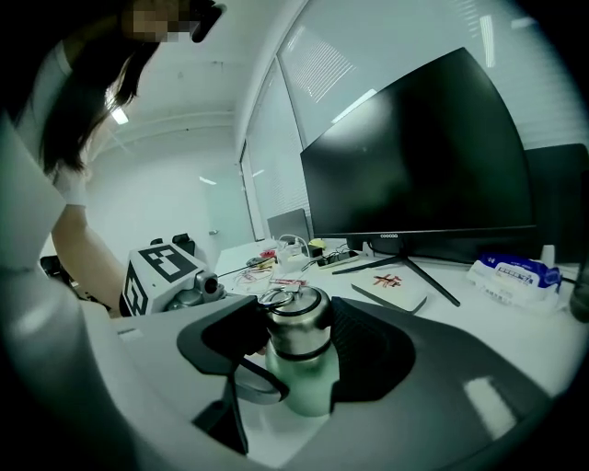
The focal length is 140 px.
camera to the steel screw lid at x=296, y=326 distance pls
76 millimeters
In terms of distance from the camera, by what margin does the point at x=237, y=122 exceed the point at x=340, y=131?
1721 millimeters
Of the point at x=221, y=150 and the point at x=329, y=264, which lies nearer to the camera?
The point at x=329, y=264
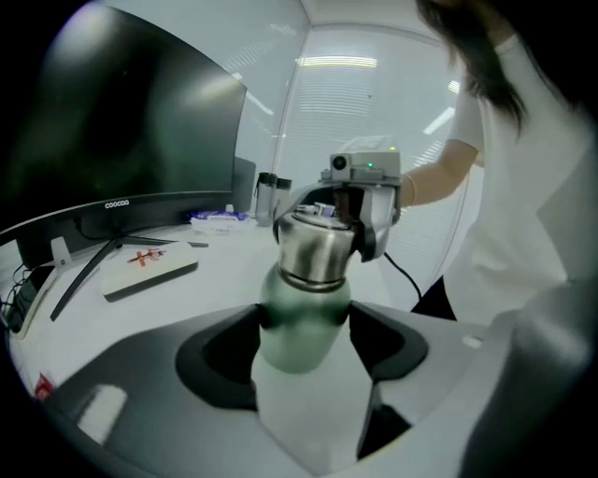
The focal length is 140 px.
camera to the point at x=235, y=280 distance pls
212 millimeters
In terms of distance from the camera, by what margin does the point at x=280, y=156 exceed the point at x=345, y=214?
645 millimeters
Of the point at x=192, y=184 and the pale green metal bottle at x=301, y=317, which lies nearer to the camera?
The pale green metal bottle at x=301, y=317
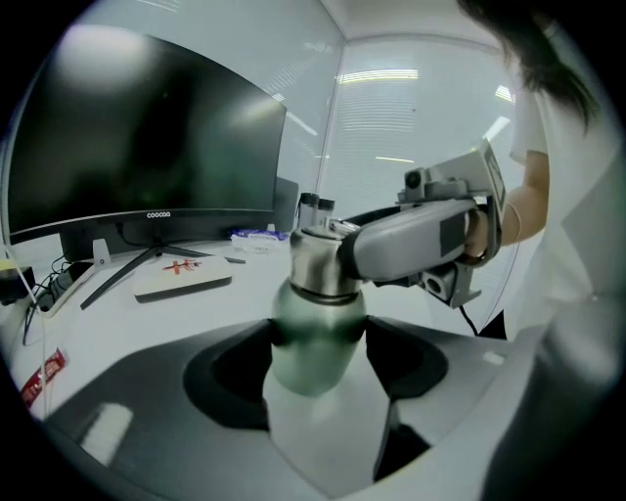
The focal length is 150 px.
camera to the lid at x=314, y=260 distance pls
65 millimeters
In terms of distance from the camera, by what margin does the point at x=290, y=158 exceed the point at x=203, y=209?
372 millimeters
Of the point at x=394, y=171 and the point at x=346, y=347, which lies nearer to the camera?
The point at x=346, y=347
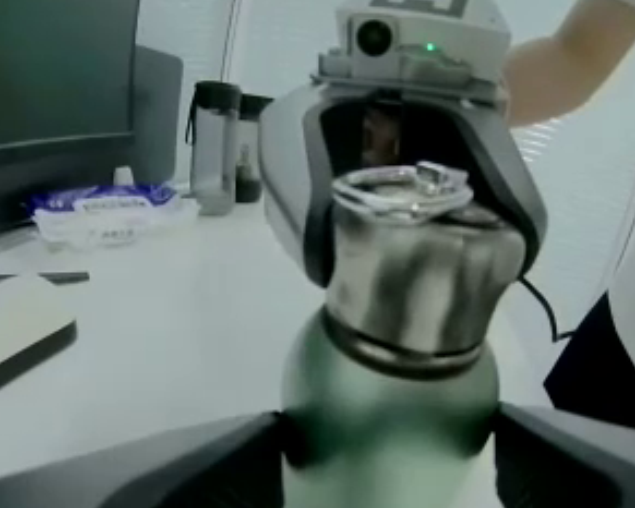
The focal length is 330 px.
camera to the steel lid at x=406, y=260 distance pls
77 millimeters
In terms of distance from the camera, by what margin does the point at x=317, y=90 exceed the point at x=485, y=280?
74 millimeters
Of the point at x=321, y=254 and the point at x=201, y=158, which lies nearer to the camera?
The point at x=321, y=254
